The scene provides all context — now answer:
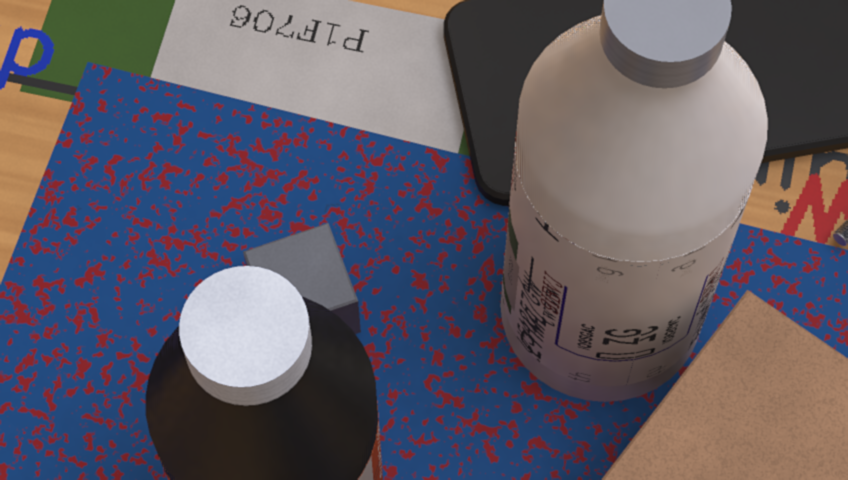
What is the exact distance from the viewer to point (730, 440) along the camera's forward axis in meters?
0.55

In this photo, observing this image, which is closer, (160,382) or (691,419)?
(160,382)

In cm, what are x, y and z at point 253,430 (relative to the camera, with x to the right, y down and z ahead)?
(-4.1, 4.6, 47.0)

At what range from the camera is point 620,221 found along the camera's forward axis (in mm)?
499

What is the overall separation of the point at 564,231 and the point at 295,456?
0.10m

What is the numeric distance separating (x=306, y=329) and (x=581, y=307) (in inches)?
4.92

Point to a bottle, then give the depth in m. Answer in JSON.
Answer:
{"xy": [627, 194], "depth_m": 0.494}

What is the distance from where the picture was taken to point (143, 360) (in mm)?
628

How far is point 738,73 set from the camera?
498 millimetres

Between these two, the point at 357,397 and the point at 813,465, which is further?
the point at 813,465

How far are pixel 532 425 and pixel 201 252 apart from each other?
0.12 meters

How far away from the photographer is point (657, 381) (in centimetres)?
61.7

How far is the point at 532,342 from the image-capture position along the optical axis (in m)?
0.60

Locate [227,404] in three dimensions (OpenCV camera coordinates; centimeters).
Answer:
(-4.7, 3.9, 46.6)

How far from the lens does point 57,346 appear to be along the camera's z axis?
630 millimetres

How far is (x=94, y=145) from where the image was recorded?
0.66 m

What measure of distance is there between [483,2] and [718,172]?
0.20 metres

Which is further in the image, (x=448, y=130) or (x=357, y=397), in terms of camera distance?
(x=448, y=130)
